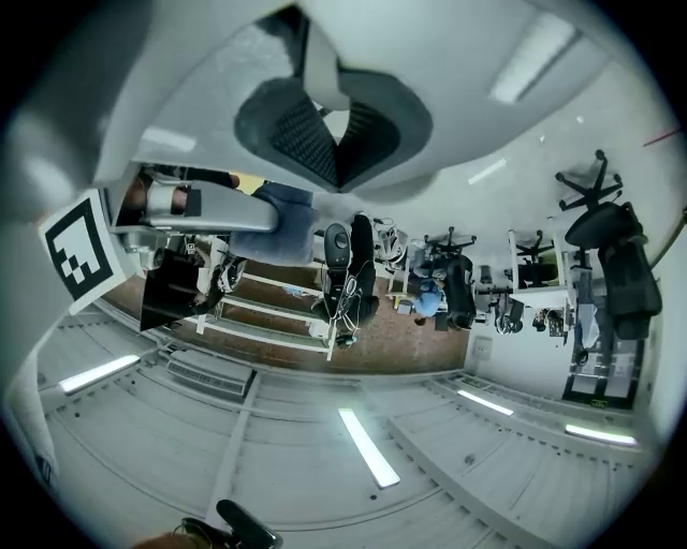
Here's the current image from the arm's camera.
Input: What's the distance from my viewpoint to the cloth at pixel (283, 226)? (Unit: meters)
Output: roughly 0.15 m
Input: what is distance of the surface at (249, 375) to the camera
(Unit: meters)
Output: roughly 2.06 m
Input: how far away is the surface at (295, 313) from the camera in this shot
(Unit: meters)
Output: roughly 2.44 m
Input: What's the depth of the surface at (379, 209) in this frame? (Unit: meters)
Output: roughly 1.72 m
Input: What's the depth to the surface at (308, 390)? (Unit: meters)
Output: roughly 2.52 m
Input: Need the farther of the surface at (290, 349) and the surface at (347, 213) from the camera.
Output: the surface at (290, 349)
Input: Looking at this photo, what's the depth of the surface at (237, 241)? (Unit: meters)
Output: roughly 0.14 m
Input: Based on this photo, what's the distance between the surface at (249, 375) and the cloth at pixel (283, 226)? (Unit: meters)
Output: roughly 2.88 m
